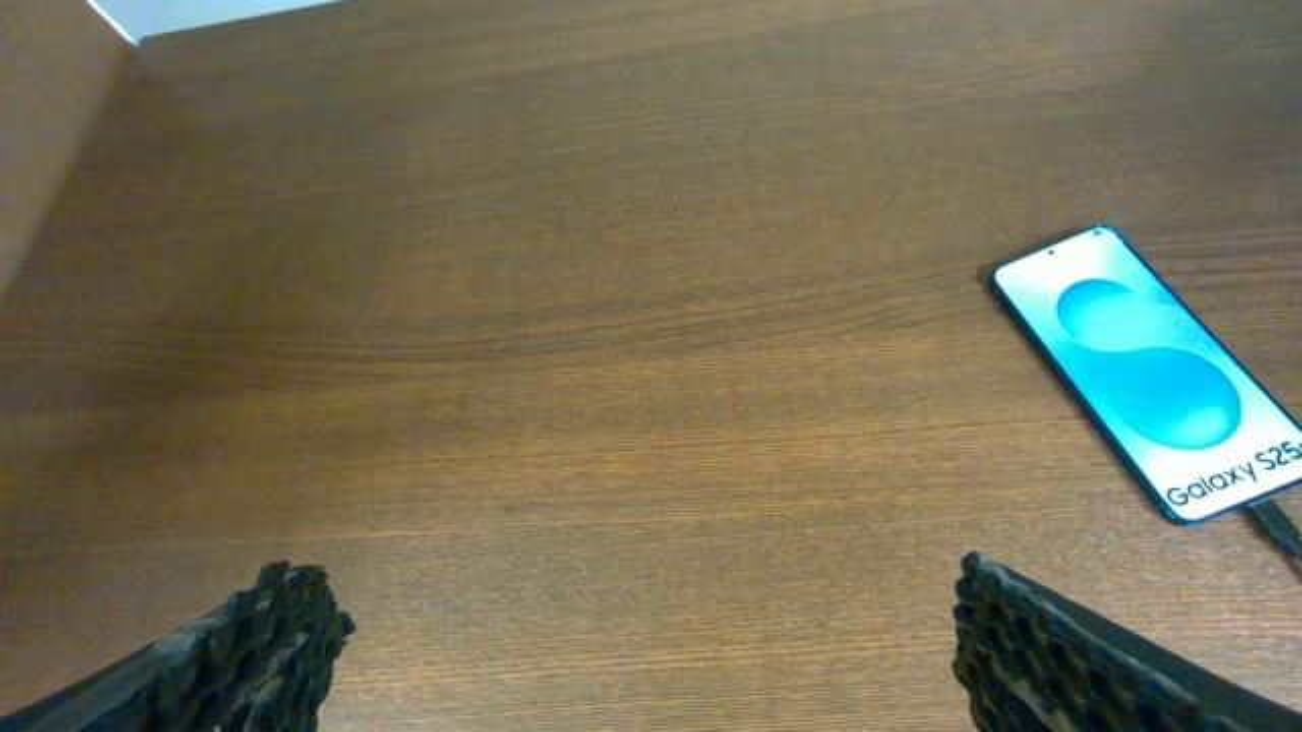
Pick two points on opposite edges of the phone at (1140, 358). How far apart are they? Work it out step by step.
Real size ≈ 15.7 cm
Edges: (1047, 246), (1256, 499)
Apparent size = √((1256 - 1047)² + (499 - 246)²) = 328 px
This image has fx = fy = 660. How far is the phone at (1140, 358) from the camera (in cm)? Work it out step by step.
Distance from the camera = focal length · real size / apparent size = 660 · 15.7 / 328 = 31.6 cm
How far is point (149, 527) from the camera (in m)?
0.399
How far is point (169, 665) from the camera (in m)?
0.066
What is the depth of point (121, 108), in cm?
60.5
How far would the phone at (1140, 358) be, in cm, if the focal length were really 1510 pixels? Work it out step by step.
Distance from the camera = focal length · real size / apparent size = 1510 · 15.7 / 328 = 72.3 cm
